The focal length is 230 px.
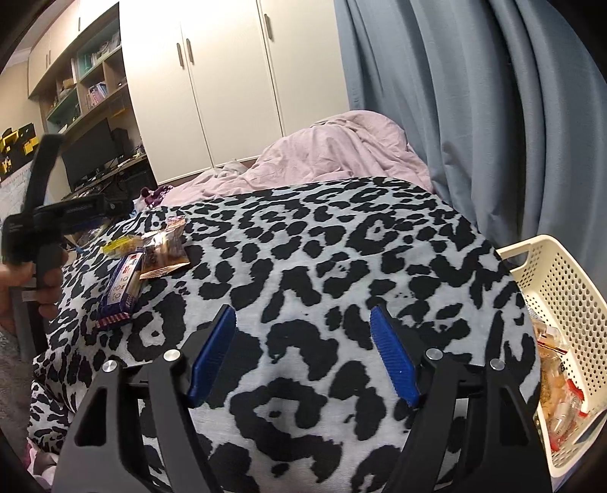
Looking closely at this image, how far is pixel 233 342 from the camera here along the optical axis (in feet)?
0.517

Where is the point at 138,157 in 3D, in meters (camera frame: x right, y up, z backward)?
(-1.123, 0.625, -1.224)

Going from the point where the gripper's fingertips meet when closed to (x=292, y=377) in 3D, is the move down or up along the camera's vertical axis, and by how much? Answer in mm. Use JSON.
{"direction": "down", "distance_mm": 45}

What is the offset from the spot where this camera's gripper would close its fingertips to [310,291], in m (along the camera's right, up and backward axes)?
(0.005, 0.002, -0.058)

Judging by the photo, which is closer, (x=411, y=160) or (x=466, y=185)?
(x=466, y=185)

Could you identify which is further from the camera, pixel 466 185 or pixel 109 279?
pixel 466 185

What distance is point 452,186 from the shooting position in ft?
1.699

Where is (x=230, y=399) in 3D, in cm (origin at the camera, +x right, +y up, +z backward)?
(-4.6, -9.6, -12.2)

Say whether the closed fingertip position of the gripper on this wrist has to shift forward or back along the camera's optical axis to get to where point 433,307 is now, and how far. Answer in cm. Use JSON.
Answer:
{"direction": "forward", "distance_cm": 2.0}

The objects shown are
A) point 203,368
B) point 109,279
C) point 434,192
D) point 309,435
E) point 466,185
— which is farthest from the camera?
point 434,192

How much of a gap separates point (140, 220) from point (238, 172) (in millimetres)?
811

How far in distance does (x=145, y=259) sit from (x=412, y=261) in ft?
0.937

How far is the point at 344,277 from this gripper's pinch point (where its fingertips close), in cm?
7.4

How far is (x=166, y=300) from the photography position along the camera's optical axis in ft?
0.655

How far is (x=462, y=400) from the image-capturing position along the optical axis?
0.089 meters

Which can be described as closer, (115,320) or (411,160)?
(115,320)

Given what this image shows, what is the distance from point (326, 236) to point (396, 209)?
0.097m

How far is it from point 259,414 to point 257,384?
0.069ft

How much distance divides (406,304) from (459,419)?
0.095m

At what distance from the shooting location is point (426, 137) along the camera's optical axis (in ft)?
1.870

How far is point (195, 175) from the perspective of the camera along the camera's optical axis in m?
1.292

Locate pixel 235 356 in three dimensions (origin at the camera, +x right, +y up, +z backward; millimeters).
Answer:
(-47, -76, -148)

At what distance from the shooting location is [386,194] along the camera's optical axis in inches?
11.63

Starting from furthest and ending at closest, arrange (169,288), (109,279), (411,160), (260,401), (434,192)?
1. (411,160)
2. (434,192)
3. (109,279)
4. (169,288)
5. (260,401)

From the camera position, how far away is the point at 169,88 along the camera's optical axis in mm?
939

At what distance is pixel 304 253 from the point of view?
8.92 inches

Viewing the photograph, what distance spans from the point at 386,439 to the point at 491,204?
43.6 cm
